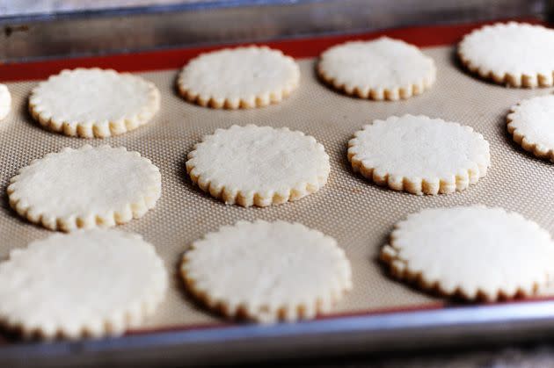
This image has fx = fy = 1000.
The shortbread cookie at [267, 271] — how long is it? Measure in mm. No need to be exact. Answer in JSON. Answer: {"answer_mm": 70}
